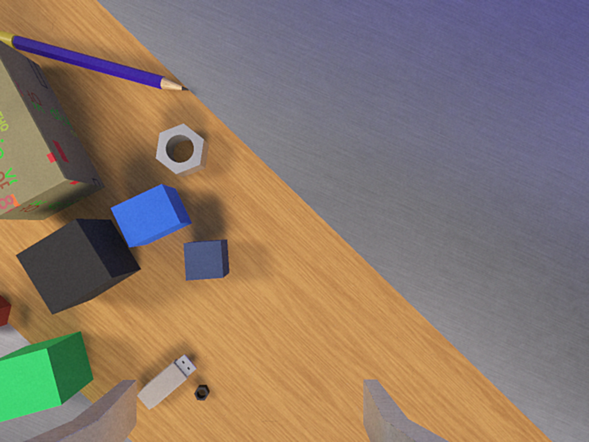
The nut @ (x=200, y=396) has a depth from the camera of 10 inches.
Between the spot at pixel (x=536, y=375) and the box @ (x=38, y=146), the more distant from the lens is the spot at pixel (x=536, y=375).
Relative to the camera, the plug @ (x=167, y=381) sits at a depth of 10 inches.
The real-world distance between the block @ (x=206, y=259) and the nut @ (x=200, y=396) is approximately 4 inches.
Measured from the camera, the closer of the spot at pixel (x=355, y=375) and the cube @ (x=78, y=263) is the cube @ (x=78, y=263).
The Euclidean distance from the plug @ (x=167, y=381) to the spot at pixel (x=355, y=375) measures 6 inches.
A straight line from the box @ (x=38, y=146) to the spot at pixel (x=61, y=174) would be 1 inch long.
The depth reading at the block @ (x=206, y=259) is 10 inches.
